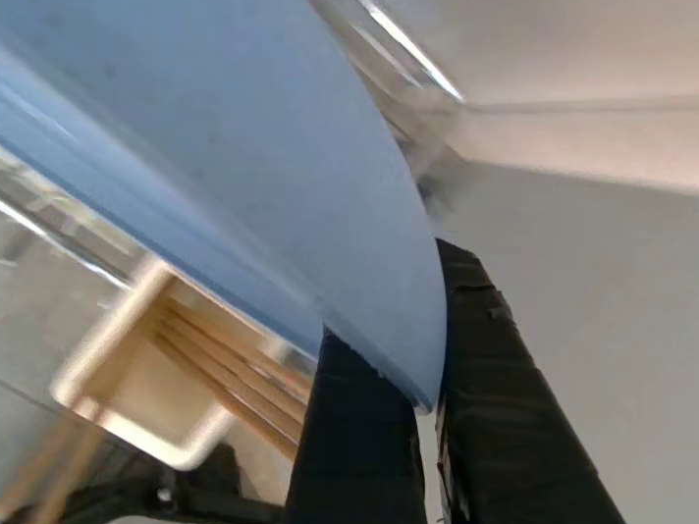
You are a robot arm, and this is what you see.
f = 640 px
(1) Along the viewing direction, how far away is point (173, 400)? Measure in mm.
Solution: Around 325 mm.
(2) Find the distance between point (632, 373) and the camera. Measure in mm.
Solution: Around 280 mm.
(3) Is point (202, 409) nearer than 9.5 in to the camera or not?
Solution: No.
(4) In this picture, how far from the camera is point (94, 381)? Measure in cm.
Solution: Around 30.0 cm.
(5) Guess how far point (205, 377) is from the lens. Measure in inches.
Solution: Around 13.1 in.
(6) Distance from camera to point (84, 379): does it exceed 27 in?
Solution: No.
